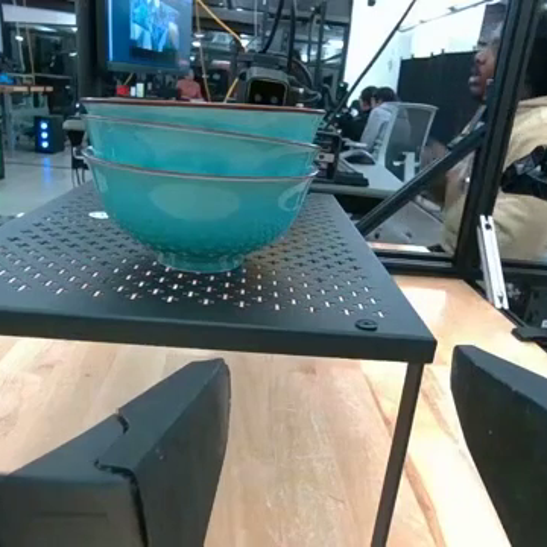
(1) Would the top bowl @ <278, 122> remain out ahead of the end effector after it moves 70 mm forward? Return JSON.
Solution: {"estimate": true}
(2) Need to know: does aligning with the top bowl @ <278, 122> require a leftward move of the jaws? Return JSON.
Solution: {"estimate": true}
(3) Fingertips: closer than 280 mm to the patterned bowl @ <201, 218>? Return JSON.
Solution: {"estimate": true}
